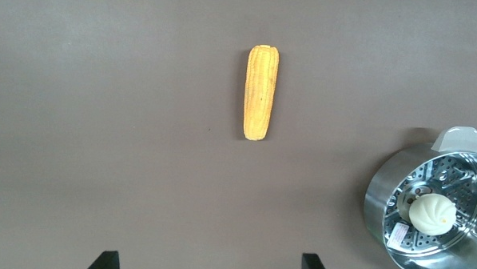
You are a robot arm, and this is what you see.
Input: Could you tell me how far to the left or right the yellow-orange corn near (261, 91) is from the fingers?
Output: 0.059 meters right to line up with the yellow-orange corn near (261, 91).
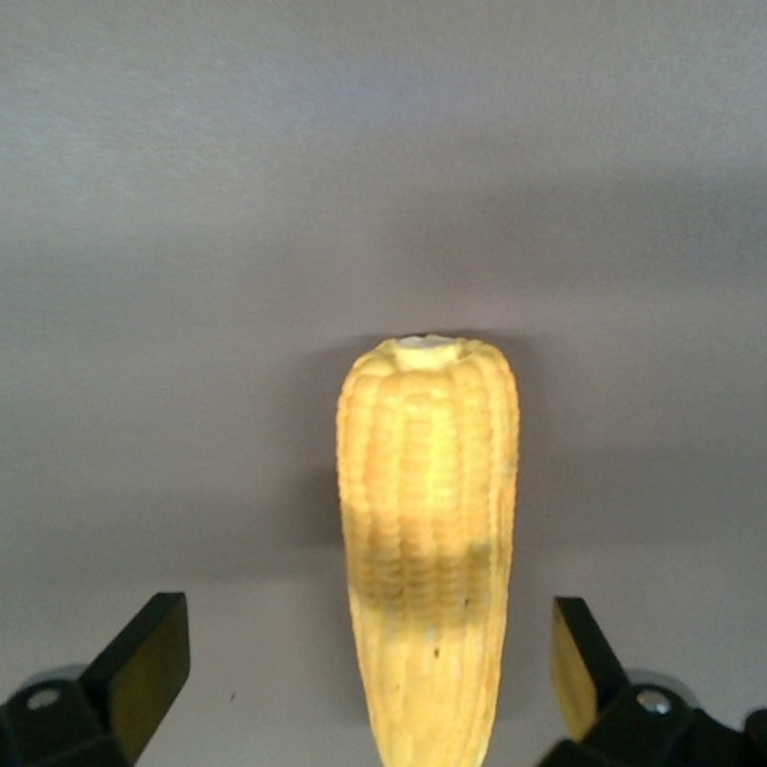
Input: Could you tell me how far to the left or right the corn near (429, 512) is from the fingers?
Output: 0.014 meters right to line up with the corn near (429, 512).
